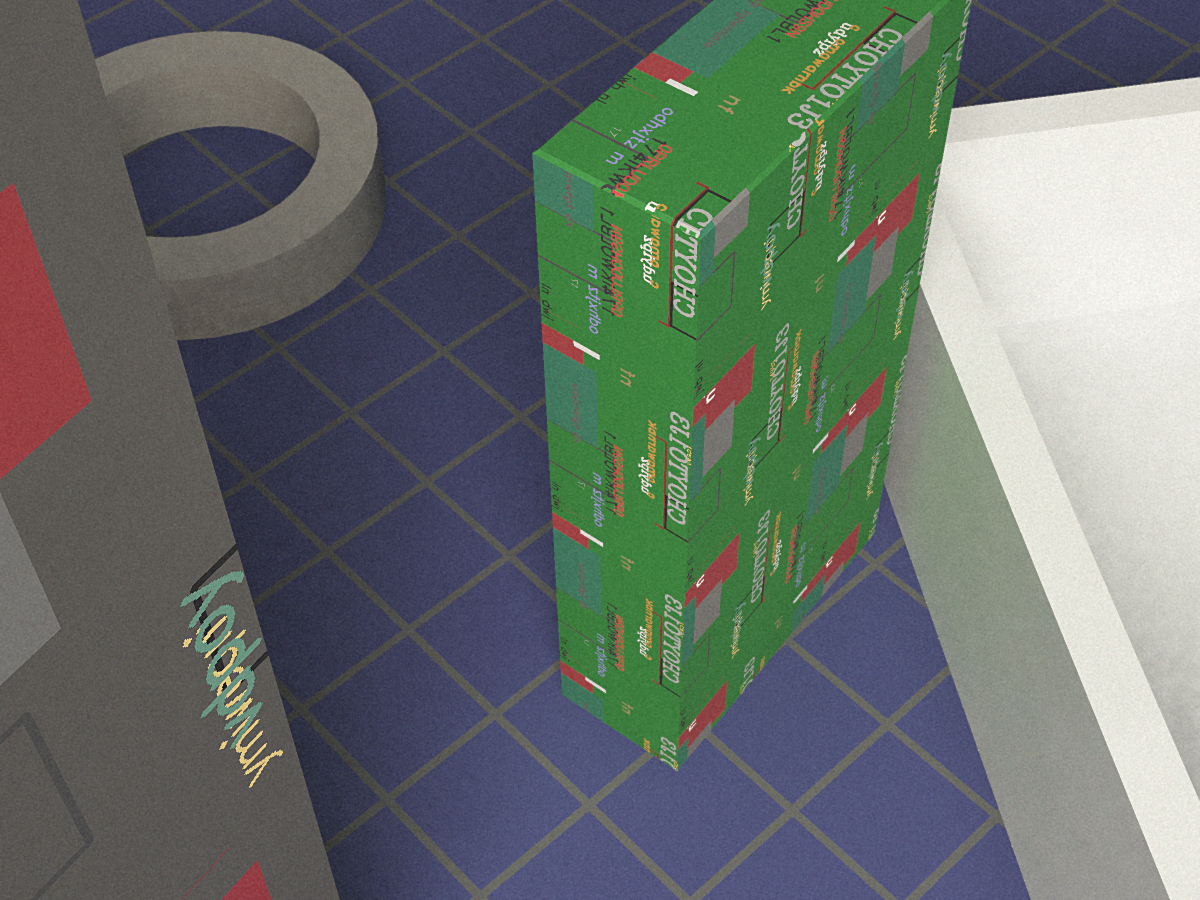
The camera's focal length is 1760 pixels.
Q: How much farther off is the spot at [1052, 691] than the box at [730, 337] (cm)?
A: 4.9 cm.
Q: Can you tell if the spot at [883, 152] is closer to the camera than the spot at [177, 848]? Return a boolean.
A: False
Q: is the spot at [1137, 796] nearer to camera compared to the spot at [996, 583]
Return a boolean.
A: True
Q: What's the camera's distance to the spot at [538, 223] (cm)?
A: 30.7 cm.
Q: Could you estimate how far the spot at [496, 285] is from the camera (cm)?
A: 51.7 cm.
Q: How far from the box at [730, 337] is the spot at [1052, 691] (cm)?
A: 10.9 cm.
